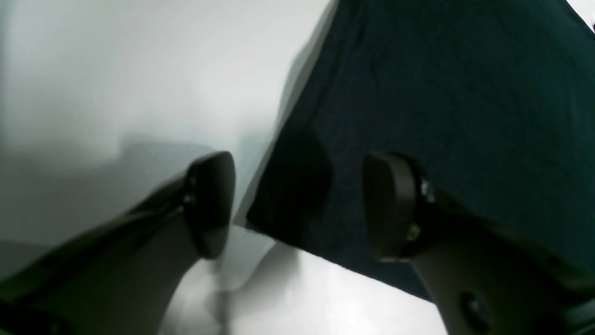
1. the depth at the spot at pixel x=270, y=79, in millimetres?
134 millimetres
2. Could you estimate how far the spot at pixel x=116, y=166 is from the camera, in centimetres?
10.4 centimetres
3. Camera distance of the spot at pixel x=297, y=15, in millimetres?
147 millimetres
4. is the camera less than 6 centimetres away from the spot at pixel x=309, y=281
no
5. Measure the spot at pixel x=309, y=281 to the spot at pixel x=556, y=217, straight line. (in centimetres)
18.8 centimetres
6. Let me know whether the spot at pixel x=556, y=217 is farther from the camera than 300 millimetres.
no
